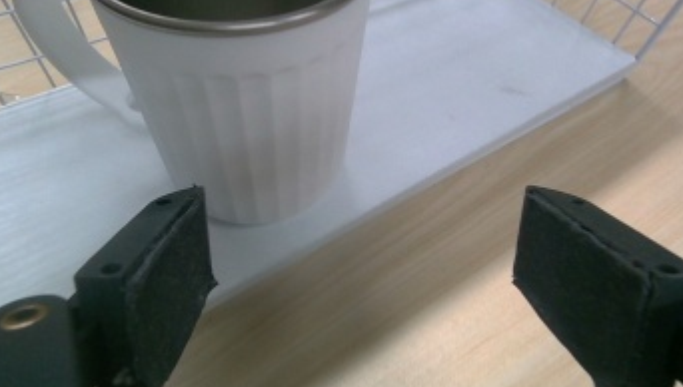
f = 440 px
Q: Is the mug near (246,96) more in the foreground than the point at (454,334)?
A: Yep
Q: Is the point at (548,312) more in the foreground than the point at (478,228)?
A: Yep
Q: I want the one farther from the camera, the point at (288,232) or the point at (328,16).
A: The point at (288,232)
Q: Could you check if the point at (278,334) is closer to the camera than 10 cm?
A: Nope
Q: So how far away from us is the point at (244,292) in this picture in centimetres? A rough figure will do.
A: 19 cm
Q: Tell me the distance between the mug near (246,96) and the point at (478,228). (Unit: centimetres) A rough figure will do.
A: 14 cm
